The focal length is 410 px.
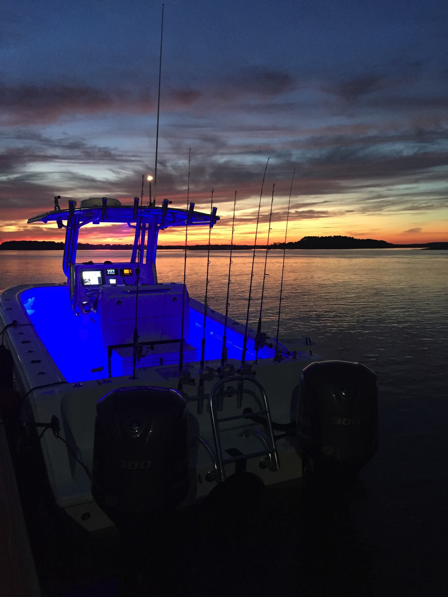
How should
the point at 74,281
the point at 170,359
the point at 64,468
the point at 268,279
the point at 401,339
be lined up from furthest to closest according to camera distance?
1. the point at 268,279
2. the point at 401,339
3. the point at 74,281
4. the point at 170,359
5. the point at 64,468

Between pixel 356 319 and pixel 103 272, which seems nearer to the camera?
pixel 103 272

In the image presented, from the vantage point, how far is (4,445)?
4418mm

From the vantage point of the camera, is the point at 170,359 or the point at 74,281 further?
the point at 74,281

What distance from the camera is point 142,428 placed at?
254 cm

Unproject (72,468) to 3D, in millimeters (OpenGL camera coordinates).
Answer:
(-1131, -1272, -3080)

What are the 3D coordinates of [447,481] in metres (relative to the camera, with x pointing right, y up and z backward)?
(2.45, -2.01, -4.52)

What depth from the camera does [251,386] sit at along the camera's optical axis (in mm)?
3797

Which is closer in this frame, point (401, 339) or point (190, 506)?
point (190, 506)

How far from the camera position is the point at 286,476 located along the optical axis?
3.56 meters

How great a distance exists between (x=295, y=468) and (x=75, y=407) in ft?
6.33

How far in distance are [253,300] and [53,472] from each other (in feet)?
57.7

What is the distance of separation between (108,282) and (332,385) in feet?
17.4

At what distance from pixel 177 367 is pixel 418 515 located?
8.81ft

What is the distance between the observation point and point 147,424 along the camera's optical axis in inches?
101

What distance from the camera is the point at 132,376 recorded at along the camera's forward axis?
3557 millimetres

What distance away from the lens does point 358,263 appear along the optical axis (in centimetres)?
6034

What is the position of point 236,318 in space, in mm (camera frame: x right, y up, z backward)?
(459, -718, -14758)

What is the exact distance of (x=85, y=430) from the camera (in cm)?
330

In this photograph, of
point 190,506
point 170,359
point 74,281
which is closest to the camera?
point 190,506

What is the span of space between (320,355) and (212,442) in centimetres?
712

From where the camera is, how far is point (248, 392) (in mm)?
3756

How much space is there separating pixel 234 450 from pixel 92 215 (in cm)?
490
